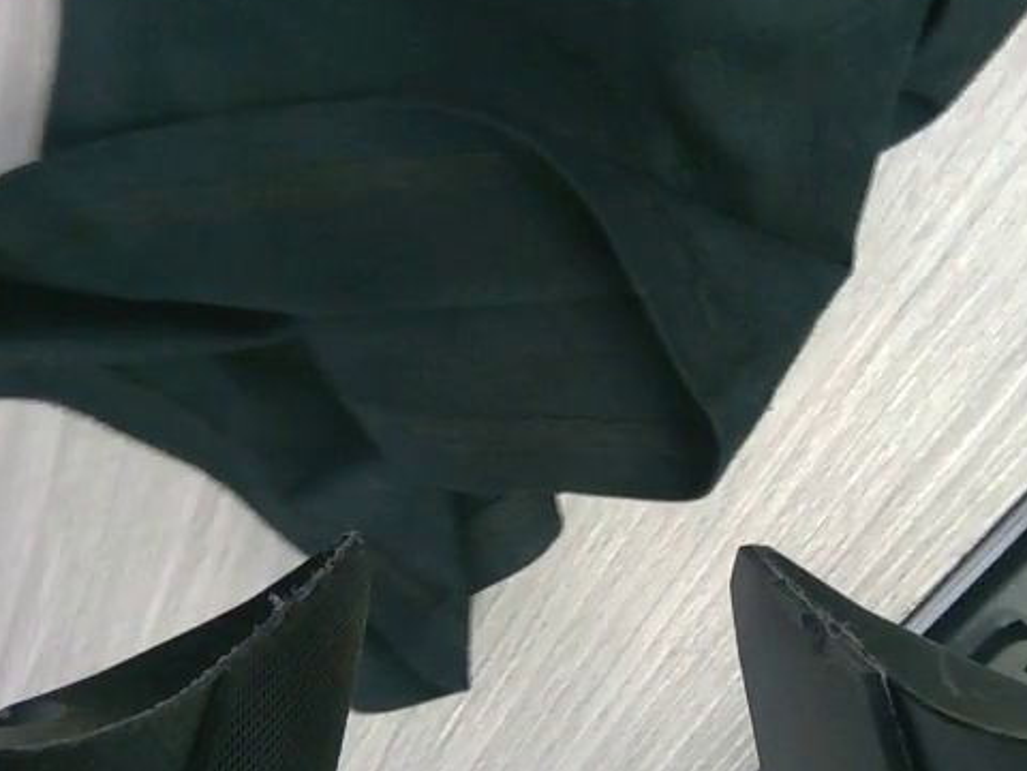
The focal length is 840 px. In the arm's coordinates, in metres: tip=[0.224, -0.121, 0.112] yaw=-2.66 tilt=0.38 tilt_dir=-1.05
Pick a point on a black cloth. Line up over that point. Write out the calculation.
Black cloth: at (424, 232)
Where the gripper would land: (563, 403)
Gap right in the picture ≈ -0.030 m
Gap up in the picture ≈ 0.042 m
Picture right, in the arm's axes = (cos(yaw), sin(yaw)) = (cos(-2.66), sin(-2.66)) = (-0.886, -0.463)
Picture up, in the arm's axes = (-sin(yaw), cos(yaw)) = (0.463, -0.886)
Move = gap right × picture right + gap up × picture up = -0.030 × (-0.886, -0.463) + 0.042 × (0.463, -0.886) = (0.046, -0.023) m
New position = tip + move = (0.224, -0.121) + (0.046, -0.023) = (0.270, -0.144) m
Length of the move = √(0.046² + (-0.023)²) = 0.051 m
Lined up before the move (within 0.02 m)? 0.051 ≥ 0.02, so no
